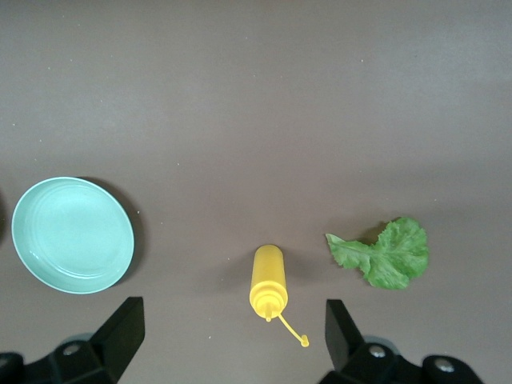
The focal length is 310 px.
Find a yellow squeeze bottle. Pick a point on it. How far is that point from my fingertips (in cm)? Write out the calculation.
Where the fingertips would meet: at (237, 305), depth ≈ 16.4 cm
Yellow squeeze bottle: at (269, 295), depth ≈ 36.6 cm
Forward = object depth − fingertip depth = 36.6 − 16.4 = 20.2 cm
Right of the fingertips ≈ 2.4 cm
Down from the fingertips ≈ 6.1 cm
Straight-line distance = √(forward² + right² + down²) = √(20.2² + 2.4² + 6.1²) = 21.2 cm
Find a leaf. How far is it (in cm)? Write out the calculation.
Pixel: (397, 259)
Opposite edges: (341, 266), (427, 247)
Size in the image = √((427 − 341)² + (266 − 247)²) = 88 px
True size ≈ 14.3 cm
Depth = focal length × true size ÷ size in the image = 310 × 14.3 ÷ 88 = 50.4 cm
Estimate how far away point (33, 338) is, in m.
0.566
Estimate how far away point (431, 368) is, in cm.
9.4
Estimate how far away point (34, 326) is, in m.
0.561
